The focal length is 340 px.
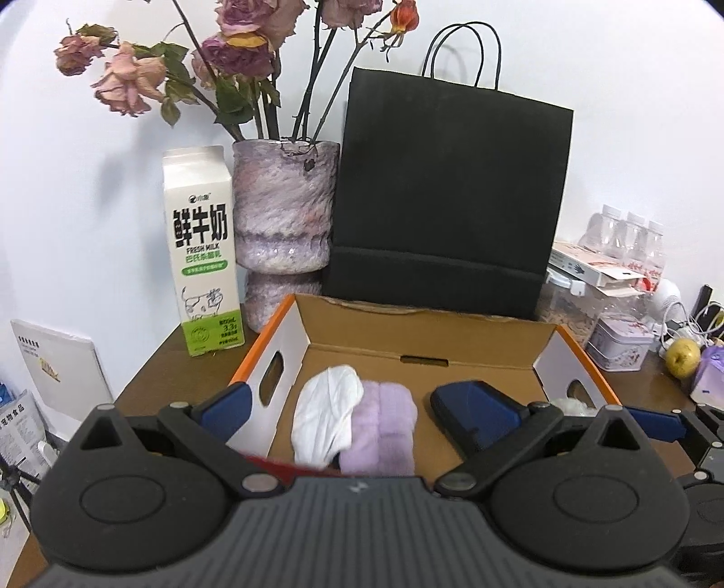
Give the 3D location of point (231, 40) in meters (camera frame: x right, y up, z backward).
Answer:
(-0.101, 0.205, -0.191)

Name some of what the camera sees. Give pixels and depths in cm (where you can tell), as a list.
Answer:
- dark blue case (471, 407)
- milk carton (204, 253): 32.5 cm
- white cloth (326, 414): 24.9 cm
- black paper bag (448, 204): 34.2 cm
- open cardboard box (426, 335): 38.3 cm
- folded lilac towel (383, 430): 23.8 cm

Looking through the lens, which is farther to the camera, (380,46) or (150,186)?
(150,186)

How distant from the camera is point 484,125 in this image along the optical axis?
0.303 meters

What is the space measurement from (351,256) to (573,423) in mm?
309

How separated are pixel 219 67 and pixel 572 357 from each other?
1.486 feet

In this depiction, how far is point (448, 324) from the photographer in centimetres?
37.4

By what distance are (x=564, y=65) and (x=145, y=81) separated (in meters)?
0.531

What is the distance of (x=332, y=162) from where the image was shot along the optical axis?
0.339m

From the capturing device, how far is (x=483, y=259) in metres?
0.362

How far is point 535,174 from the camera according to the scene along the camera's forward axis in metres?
0.311

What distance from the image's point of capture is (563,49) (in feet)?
1.072

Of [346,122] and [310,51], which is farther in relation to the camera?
[310,51]

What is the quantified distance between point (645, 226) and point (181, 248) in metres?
0.700

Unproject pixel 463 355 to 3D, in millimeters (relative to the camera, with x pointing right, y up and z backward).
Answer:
(124, -65, -391)

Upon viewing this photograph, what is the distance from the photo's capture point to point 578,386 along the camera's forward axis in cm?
29.1

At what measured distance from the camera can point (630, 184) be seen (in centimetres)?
40.4

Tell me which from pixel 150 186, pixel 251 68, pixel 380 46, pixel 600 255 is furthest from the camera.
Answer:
pixel 150 186
